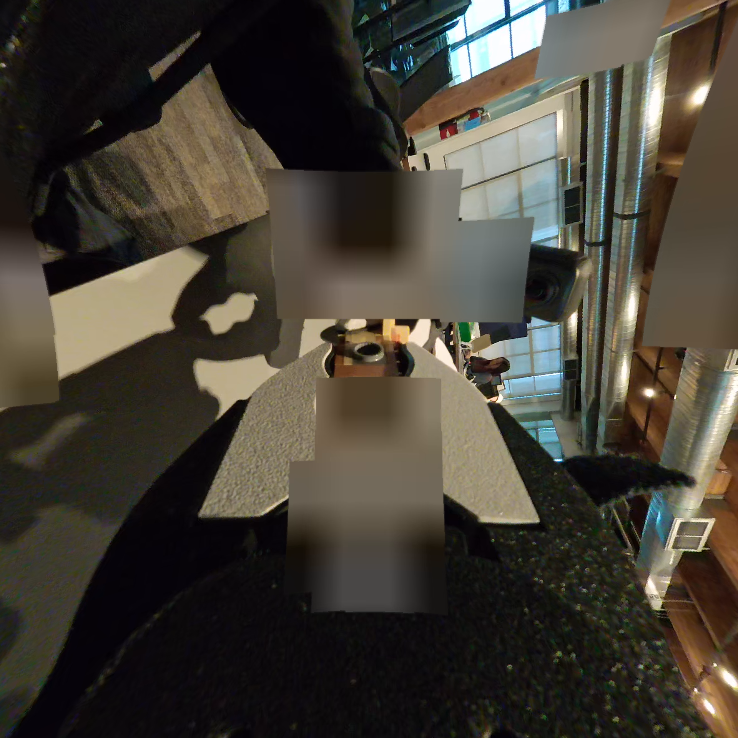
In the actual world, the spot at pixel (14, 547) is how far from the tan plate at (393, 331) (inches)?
My estimate is 6.4 inches.
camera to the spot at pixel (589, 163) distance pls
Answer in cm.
That's 435.3 centimetres.
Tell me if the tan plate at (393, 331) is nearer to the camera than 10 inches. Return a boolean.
true
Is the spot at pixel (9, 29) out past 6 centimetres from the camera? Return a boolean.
true
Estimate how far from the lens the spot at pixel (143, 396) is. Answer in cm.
Looks like 16.1 centimetres.
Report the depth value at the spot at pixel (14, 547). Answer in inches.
It's roughly 4.4 inches from the lens.
